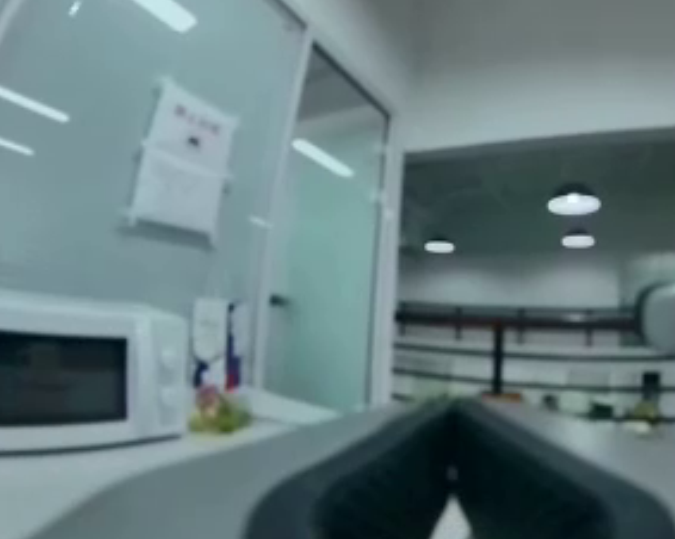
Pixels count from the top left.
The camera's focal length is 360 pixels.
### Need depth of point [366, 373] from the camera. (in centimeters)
220.0 cm

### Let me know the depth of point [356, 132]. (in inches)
90.2 in

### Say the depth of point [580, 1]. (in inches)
66.0 in

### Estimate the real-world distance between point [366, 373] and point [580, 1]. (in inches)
115.1 in

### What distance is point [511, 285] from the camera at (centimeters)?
594.1 cm

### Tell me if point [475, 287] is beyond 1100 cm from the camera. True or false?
False

